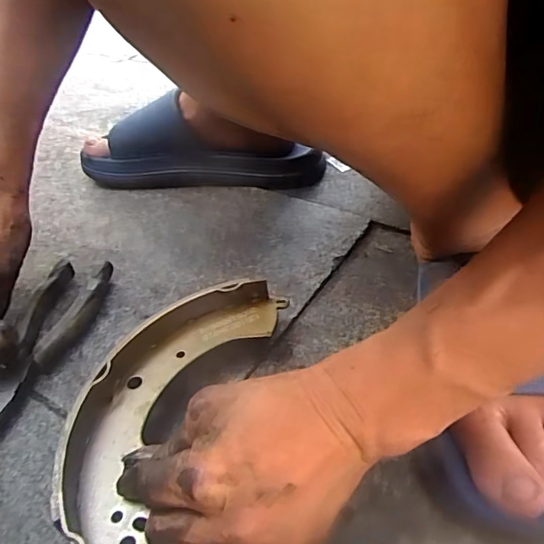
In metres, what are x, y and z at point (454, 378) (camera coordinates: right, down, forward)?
(0.082, 0.048, 0.214)

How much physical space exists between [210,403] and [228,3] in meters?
0.181

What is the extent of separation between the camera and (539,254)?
0.199 meters

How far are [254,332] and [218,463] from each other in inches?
6.02

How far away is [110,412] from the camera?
1.028ft

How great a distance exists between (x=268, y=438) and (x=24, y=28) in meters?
0.340

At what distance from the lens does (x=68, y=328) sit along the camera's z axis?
384mm

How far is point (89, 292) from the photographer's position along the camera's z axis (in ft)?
1.341

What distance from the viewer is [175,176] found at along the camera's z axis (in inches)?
22.16

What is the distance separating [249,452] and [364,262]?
10.12 inches

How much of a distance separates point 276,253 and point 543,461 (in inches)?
10.79

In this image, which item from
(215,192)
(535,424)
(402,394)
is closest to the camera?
(402,394)

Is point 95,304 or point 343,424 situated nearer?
point 343,424

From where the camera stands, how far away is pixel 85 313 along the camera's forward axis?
0.399m

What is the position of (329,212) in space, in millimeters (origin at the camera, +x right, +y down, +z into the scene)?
(59, -60, 493)

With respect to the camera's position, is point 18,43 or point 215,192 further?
point 215,192

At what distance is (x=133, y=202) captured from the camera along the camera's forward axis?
550 mm

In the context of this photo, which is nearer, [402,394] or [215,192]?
[402,394]

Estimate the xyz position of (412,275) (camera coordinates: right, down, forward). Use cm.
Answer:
(12.1, 0.3, 41.1)

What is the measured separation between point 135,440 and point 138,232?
25.5cm

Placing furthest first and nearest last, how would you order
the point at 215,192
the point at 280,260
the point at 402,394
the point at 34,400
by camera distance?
the point at 215,192
the point at 280,260
the point at 34,400
the point at 402,394

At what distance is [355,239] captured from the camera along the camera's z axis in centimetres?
45.6

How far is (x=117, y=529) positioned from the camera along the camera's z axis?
0.840 feet
